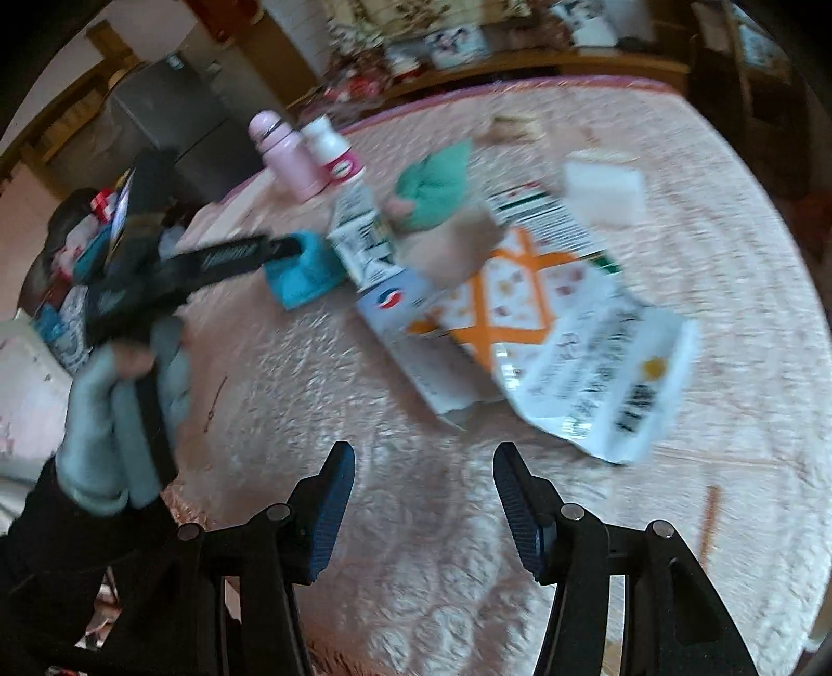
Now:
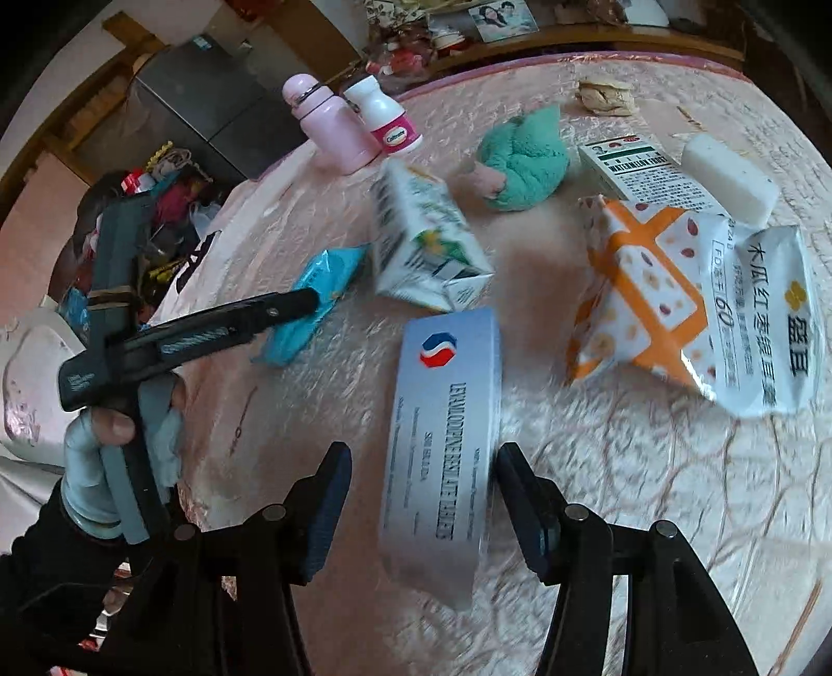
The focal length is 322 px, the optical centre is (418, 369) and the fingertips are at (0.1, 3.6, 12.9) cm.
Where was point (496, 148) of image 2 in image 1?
[409, 182]
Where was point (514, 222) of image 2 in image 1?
[421, 237]
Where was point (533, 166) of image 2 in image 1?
[437, 194]
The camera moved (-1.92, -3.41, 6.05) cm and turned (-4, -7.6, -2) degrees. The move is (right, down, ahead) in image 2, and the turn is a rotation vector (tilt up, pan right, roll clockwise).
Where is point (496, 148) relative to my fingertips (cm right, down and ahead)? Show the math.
In image 1: (409, 182)
Lens distortion: too large to triangulate
Estimated depth ≈ 15.2 cm
Right of the camera ≈ 4.6 cm
Down from the camera ≈ -13.0 cm
Offset = (right, down, depth) - fingertips = (4.6, -13.0, 15.2) - (0.1, 3.6, 12.9) = (4.5, -16.6, 2.3) cm
Would the fingertips close on that exact spot? no
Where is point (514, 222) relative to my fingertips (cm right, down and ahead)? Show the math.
In image 1: (421, 237)
Lens distortion: too large to triangulate
Estimated depth ≈ 17.7 cm
Right of the camera ≈ 5.9 cm
Down from the camera ≈ -9.1 cm
Offset = (right, down, depth) - fingertips = (5.9, -9.1, 17.7) - (0.1, 3.6, 12.9) = (5.8, -12.7, 4.8) cm
Would the fingertips close on that exact spot? no
